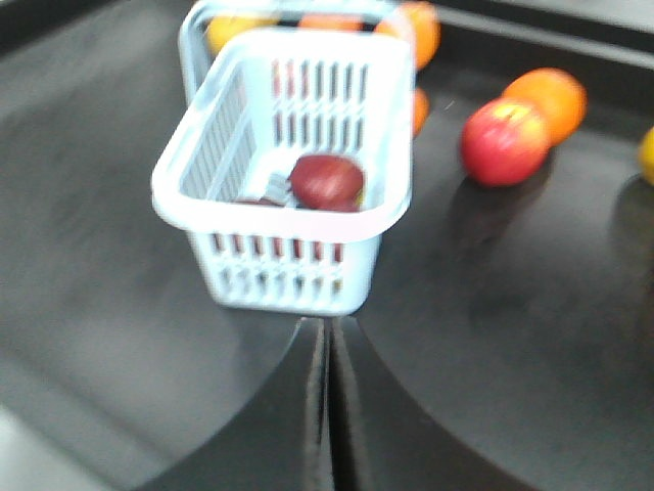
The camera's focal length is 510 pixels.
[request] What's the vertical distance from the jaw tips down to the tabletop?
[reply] 12 inches.
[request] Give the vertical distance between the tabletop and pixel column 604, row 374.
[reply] 0 inches.
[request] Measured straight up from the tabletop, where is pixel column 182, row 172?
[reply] 6 inches.
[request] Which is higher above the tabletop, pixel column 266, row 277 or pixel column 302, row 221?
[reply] Pixel column 302, row 221.
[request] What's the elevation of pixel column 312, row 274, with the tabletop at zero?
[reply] 3 inches.
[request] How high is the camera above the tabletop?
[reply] 16 inches.
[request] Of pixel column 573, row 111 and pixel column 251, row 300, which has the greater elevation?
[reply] Pixel column 573, row 111.
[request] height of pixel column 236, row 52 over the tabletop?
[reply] 6 inches.
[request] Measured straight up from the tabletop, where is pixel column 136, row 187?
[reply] 0 inches.
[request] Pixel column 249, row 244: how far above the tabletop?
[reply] 4 inches.
